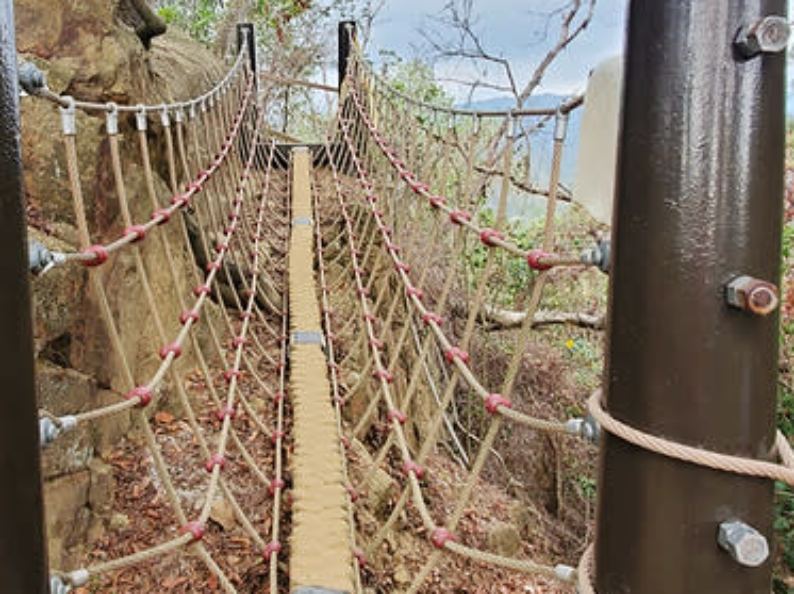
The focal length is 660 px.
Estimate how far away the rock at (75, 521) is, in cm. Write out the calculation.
Endpoints: (76, 471), (83, 564)
Actual size ≈ 20.3 cm
Size in pixels = √((83 − 76)² + (564 − 471)²) = 93 px
Distance = focal length × actual size / size in pixels = 660 × 20.3 / 93 = 144.1 cm
